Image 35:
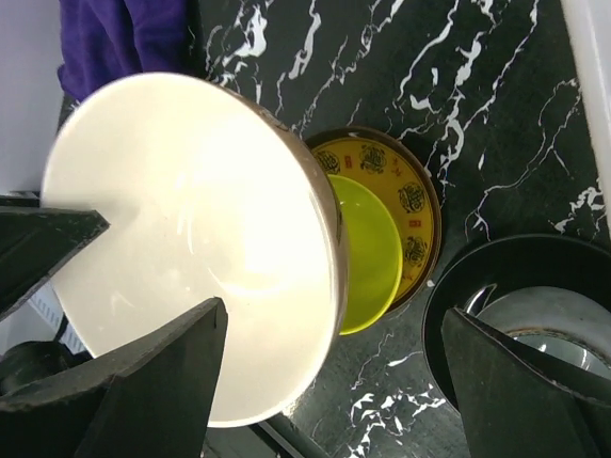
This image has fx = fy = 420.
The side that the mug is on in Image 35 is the right.
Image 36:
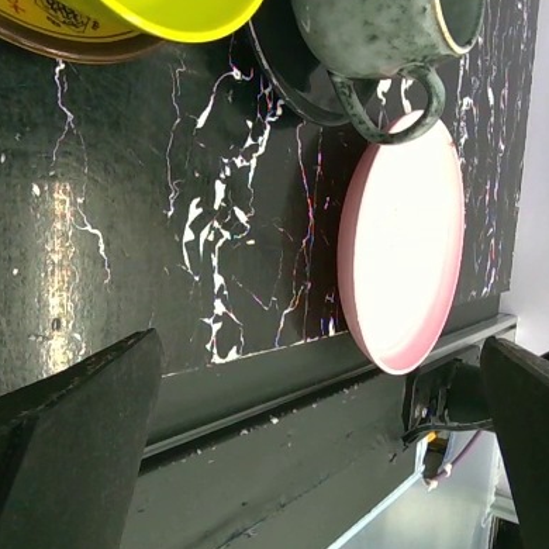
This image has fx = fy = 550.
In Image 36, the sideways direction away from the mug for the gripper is left.
